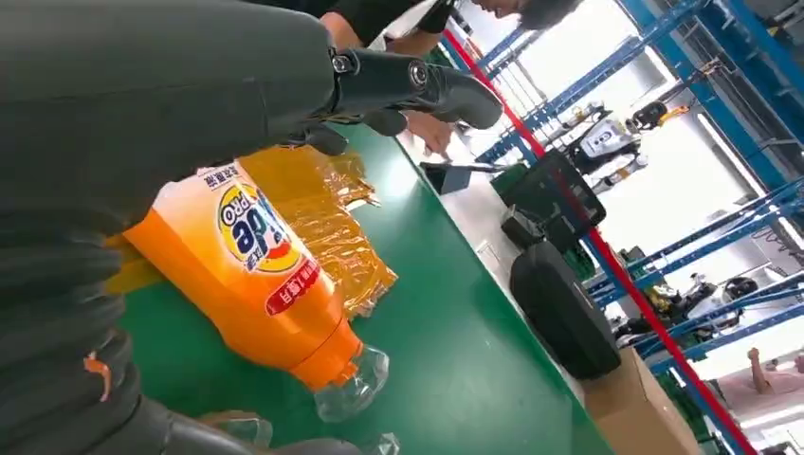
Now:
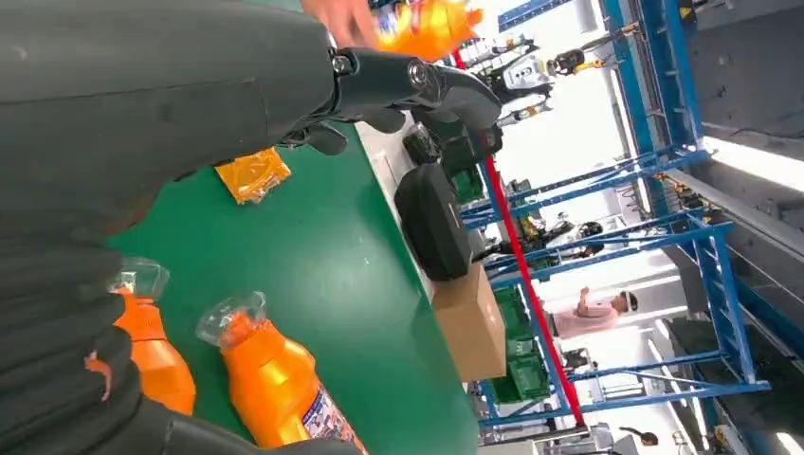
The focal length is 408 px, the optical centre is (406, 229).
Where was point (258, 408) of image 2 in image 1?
out of view
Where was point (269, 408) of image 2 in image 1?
out of view
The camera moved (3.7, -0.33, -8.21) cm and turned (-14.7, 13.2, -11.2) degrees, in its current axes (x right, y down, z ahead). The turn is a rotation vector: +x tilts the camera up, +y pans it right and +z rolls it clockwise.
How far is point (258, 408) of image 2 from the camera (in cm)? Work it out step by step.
Match in image 1: out of view, so can't triangulate
Estimated depth ≈ 34.2 cm
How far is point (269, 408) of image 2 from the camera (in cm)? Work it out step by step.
Match in image 1: out of view, so can't triangulate
Estimated depth ≈ 34.3 cm
